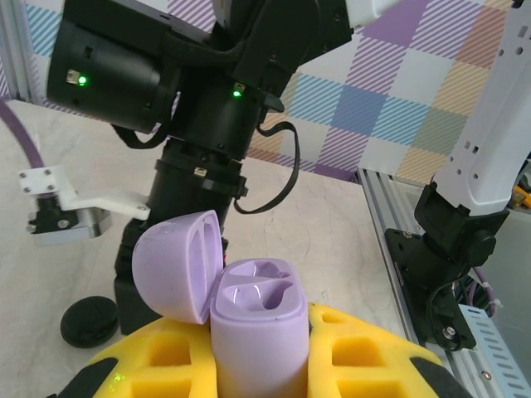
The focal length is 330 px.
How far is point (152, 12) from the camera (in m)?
0.186
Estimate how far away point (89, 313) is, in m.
0.296
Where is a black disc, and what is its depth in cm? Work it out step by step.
Position in the image: (89, 322)
Edges: (89, 297), (89, 347)
Size in the image = 347 - 297 = 50 px
Actual size ≈ 4.6 cm
Distance from the camera = focal length · actual size / size in the image = 330 · 4.6 / 50 = 30.4 cm
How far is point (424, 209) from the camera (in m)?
0.402
